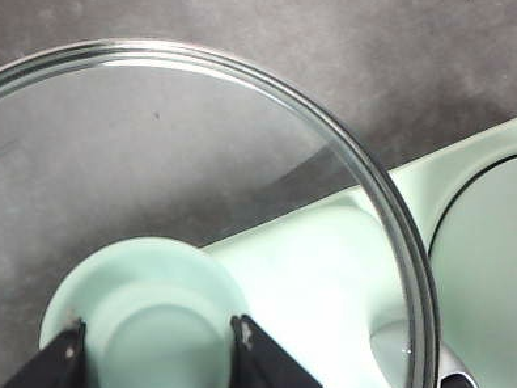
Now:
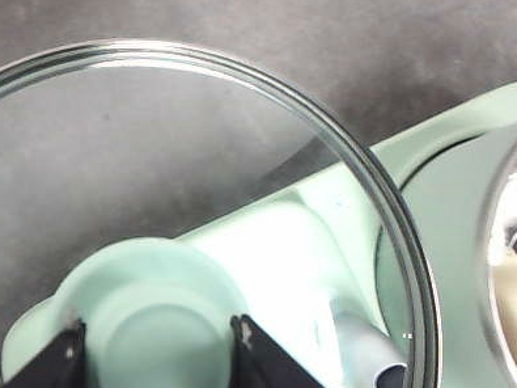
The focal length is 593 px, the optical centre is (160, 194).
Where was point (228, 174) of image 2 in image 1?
[274, 178]
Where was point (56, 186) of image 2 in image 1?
[105, 181]
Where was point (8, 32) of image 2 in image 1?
[64, 26]
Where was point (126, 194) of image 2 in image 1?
[172, 192]
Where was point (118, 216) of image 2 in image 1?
[164, 214]
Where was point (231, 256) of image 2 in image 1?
[287, 257]
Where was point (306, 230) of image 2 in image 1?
[363, 235]
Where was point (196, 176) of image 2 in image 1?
[243, 177]
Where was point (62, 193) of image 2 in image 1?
[110, 188]
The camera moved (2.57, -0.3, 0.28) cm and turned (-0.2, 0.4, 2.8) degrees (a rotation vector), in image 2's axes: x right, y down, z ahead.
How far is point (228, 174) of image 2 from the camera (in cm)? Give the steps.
In image 1: (274, 178)
Lens distortion: small
Without the rotation = (274, 178) rotated by (0.2, -0.4, -2.8) degrees = (269, 171)
Disparity in x = 269 - 228 = 41 px
Pixels from centre = 269 - 160 = 109 px
Depth = (focal length * move right - pixels from centre * move ahead) / disparity = (593 * 2.57 - 109 * 0.28) / 41 = (1524.01 - 30.52) / 41 = 1493.49 / 41 = 36.4 cm
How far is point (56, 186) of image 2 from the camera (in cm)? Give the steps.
In image 1: (105, 181)
Lens distortion: small
Without the rotation = (105, 181) rotated by (0.2, -0.4, -2.8) degrees = (100, 182)
Disparity in x = 100 - 56 = 44 px
Pixels from centre = 100 - 160 = -60 px
Depth = (focal length * move right - pixels from centre * move ahead) / disparity = (593 * 2.57 - (-60) * 0.28) / 44 = (1524.01 - (-16.8)) / 44 = 1540.81 / 44 = 35.0 cm
